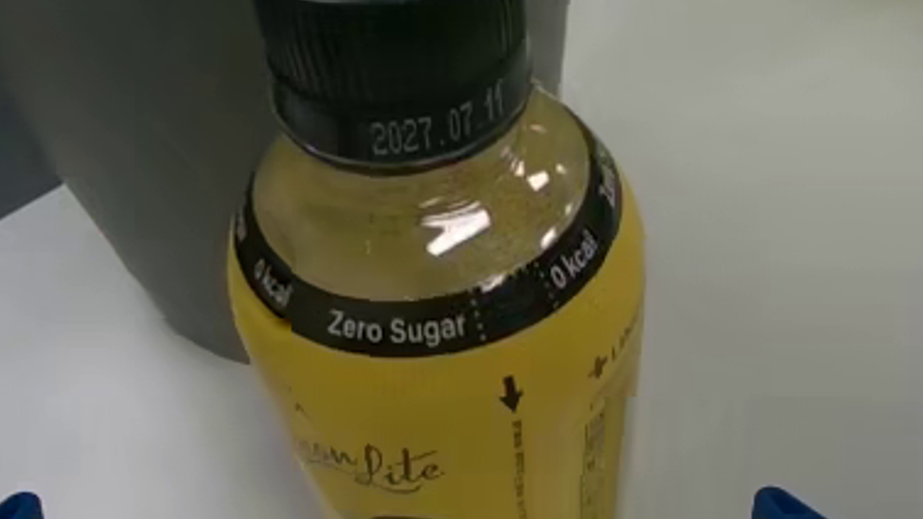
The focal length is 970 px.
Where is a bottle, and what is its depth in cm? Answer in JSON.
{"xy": [439, 292], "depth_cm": 11.8}
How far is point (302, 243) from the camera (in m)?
0.12
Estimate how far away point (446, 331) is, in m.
0.12
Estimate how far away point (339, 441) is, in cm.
13.4
